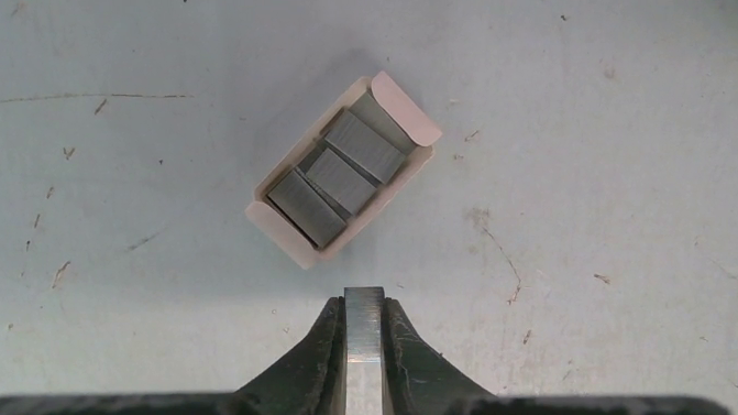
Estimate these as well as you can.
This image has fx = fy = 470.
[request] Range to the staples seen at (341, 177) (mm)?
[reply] 166 millimeters
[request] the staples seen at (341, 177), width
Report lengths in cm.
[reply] 1.3 centimeters
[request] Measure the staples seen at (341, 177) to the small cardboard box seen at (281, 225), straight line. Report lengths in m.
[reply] 0.027 meters
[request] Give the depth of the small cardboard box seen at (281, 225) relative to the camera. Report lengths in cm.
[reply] 16.1 centimeters
